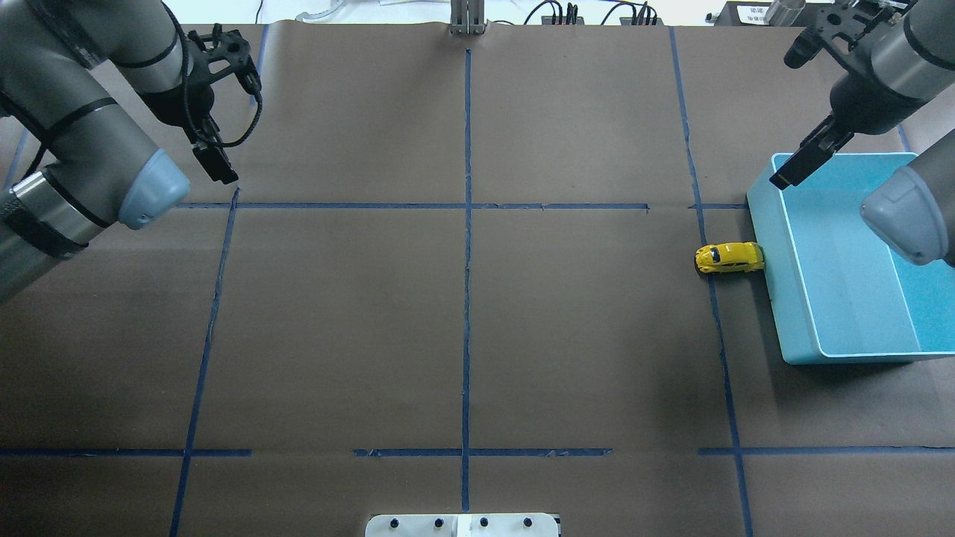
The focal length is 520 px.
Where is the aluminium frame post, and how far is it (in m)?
(467, 17), 0.993 m
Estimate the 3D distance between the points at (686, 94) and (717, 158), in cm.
14.5
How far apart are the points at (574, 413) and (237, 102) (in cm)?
81.4
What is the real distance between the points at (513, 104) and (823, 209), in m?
0.571
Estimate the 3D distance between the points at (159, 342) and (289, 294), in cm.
20.7
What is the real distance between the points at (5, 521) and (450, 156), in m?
0.837
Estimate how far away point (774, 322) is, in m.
0.825
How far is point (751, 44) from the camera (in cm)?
102.7
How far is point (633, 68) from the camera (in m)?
1.007
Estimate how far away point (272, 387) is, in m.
0.789
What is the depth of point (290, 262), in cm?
85.7
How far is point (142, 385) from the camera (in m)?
0.788
